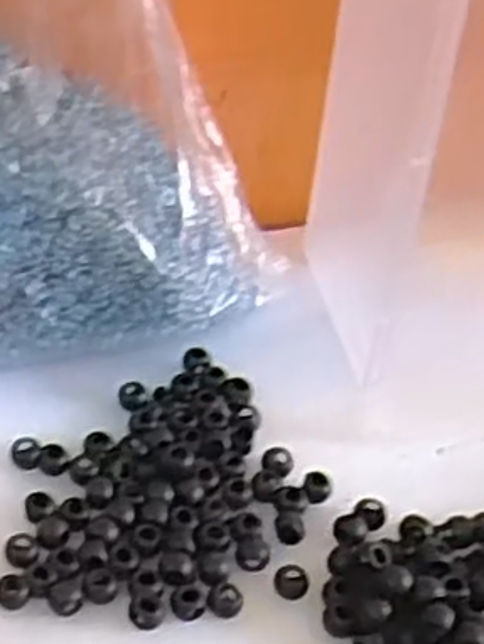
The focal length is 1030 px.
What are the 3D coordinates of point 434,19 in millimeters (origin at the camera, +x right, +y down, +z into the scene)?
(72, -113, 424)

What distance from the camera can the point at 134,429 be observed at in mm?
506

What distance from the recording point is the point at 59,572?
433 mm

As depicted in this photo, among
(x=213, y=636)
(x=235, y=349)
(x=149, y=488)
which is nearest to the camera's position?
(x=213, y=636)

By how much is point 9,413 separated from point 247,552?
0.448 feet

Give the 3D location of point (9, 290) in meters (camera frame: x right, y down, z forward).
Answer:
(-0.112, -0.015, 0.496)

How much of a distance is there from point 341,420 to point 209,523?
4.04 inches

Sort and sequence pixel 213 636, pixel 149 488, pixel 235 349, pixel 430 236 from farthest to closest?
1. pixel 430 236
2. pixel 235 349
3. pixel 149 488
4. pixel 213 636

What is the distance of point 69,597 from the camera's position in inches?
16.80

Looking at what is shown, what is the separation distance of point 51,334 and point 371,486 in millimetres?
174

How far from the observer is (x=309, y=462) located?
0.51 metres

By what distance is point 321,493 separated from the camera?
49.5 centimetres

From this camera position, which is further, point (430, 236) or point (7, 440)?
point (430, 236)

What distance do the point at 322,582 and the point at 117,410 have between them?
0.443ft

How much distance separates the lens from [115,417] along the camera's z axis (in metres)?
0.51

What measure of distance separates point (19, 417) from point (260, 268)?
0.17m

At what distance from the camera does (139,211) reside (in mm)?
509

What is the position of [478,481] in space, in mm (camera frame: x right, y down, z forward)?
(116, 80, 522)

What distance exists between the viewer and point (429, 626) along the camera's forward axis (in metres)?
0.43

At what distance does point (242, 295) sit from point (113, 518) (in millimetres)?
168

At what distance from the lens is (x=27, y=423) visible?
1.623 feet
